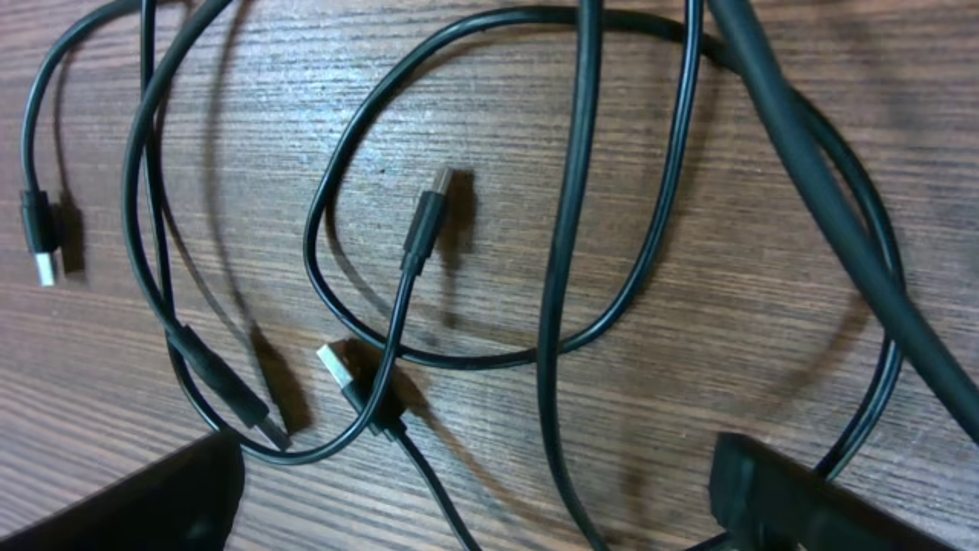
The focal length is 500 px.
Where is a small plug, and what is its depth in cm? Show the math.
Location: (35, 207)
Edge pixels: (32, 190), (51, 285)
Apparent size = √((51 - 32)² + (285 - 190)²) = 97 px
Physical size ≈ 3.4 cm
Depth = focal length × physical size / apparent size = 500 × 3.4 / 97 = 17.5 cm
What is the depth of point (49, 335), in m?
0.202
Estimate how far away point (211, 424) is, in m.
0.167
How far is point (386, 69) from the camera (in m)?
0.127
